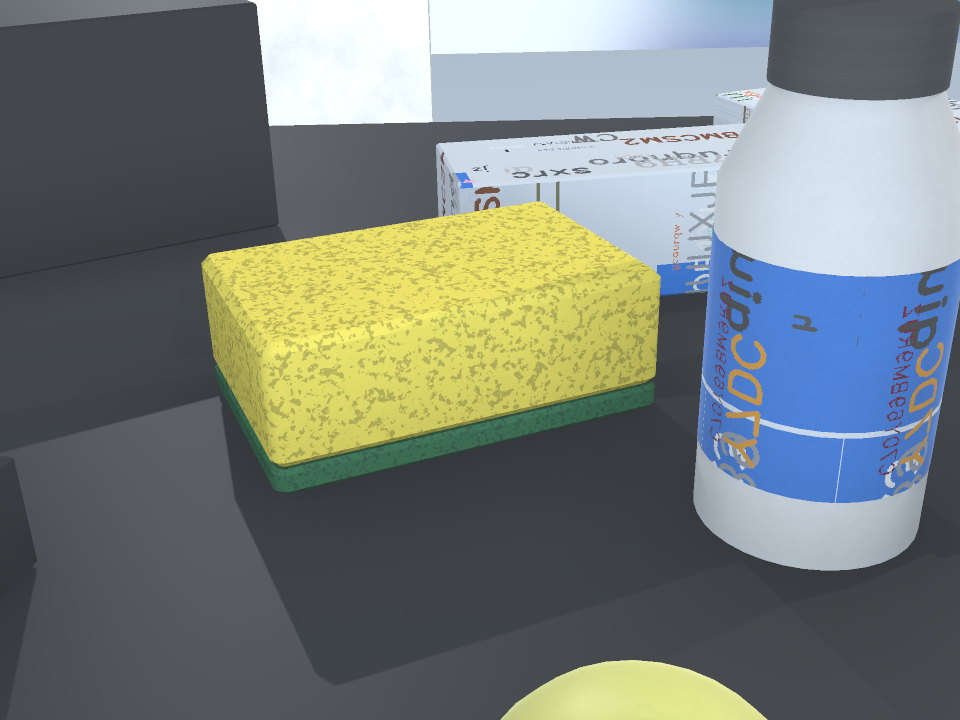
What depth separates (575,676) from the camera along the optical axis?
0.424 feet

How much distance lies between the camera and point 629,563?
21.5 centimetres

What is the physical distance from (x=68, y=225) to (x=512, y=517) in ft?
0.666

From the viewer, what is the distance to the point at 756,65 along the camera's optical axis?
170.71 inches

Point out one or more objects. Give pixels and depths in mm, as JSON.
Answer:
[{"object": "bottle", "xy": [833, 287], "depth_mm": 187}]

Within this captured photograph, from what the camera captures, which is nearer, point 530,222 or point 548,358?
point 548,358

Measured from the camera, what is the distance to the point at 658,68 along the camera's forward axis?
4321mm

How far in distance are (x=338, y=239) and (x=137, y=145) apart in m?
0.117

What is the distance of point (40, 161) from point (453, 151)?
128 mm

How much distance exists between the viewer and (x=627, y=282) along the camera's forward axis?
25.3 cm

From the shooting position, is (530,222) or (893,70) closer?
(893,70)

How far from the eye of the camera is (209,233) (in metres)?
0.384

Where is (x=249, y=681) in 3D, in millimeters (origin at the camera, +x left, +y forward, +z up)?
(38, 187, -53)

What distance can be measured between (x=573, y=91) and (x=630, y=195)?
149.58 inches

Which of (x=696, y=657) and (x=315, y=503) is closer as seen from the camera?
(x=696, y=657)

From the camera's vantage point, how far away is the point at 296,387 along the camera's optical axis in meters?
0.229

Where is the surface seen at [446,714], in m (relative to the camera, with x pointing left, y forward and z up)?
(0.005, 0.179, -0.056)

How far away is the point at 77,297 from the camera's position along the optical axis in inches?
13.39
